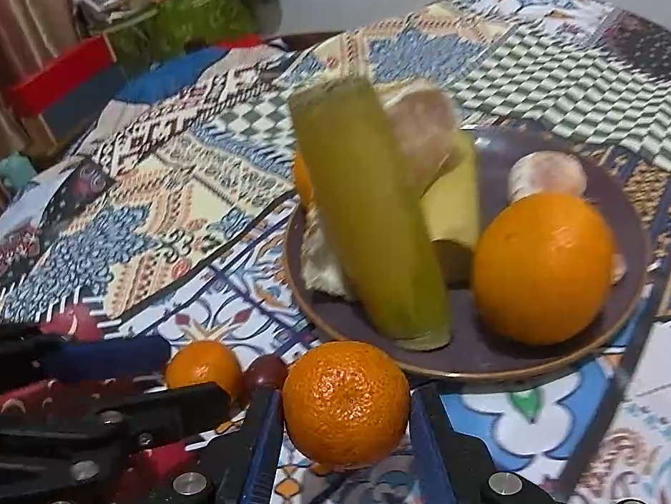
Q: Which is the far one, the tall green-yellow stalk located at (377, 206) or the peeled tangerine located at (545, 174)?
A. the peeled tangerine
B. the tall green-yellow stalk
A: A
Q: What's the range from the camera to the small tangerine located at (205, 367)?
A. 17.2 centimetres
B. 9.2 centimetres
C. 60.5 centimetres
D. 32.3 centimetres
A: A
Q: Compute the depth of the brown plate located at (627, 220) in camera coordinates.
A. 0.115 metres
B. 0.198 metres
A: B
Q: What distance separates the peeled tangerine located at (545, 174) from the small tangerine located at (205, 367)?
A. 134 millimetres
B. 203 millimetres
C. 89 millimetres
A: B
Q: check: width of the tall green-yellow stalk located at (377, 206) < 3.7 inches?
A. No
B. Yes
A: B
